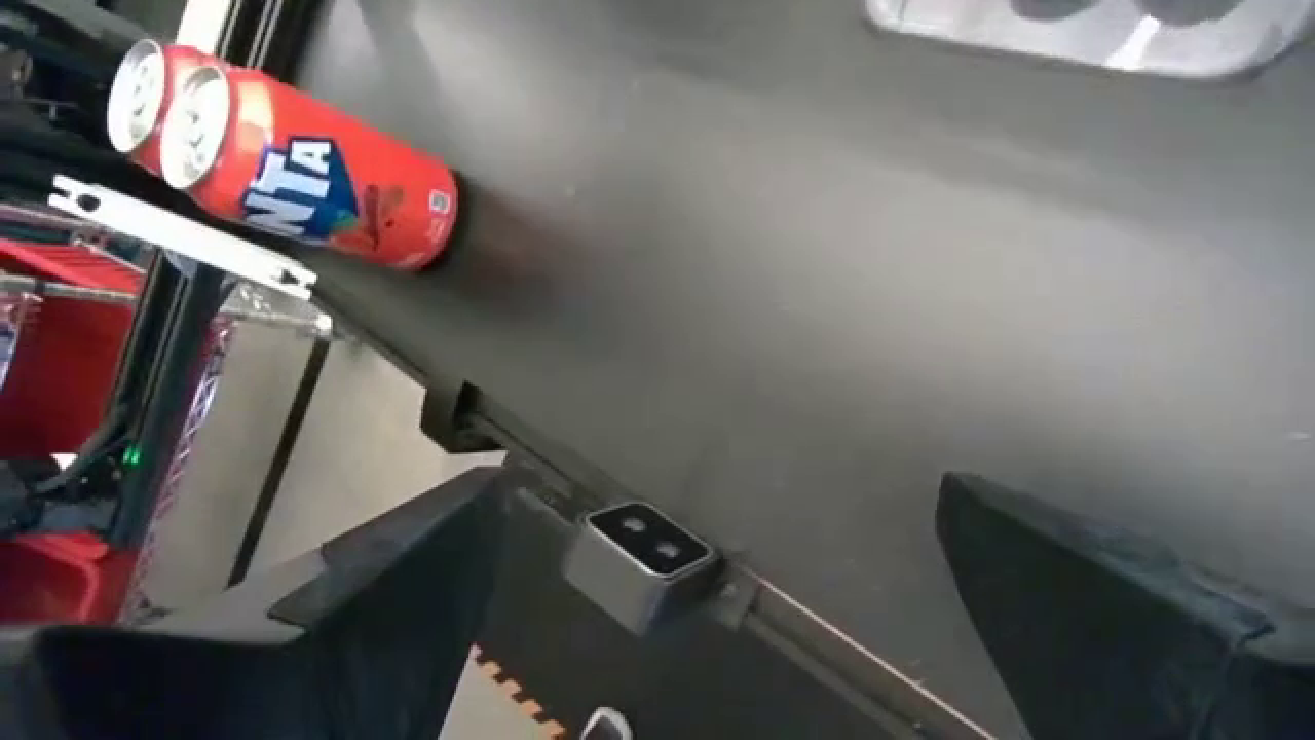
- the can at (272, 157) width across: 0.06 m
